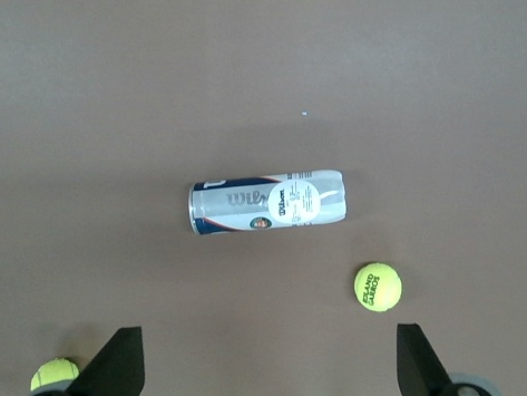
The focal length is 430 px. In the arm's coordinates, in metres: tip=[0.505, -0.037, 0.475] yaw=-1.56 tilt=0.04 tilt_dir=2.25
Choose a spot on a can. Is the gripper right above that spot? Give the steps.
Can: at (310, 198)
Spot straight below the gripper: (299, 169)
Error right in the picture ≈ 0.016 m
Error up in the picture ≈ -0.030 m
Picture right, in the arm's axes = (cos(yaw), sin(yaw)) = (cos(-1.56), sin(-1.56)) = (0.011, -1.000)
Picture up, in the arm's axes = (-sin(yaw), cos(yaw)) = (1.000, 0.011)
Move = error right × picture right + error up × picture up = 0.016 × (0.011, -1.000) + (-0.030) × (1.000, 0.011) = (-0.030, -0.016) m
Goal = tip + move = (0.505, -0.037) + (-0.030, -0.016) = (0.475, -0.053) m
Length of the move = √((-0.030)² + (-0.016)²) = 0.034 m
Lined up (within 0.02 m)? 0.034 ≥ 0.02, so no
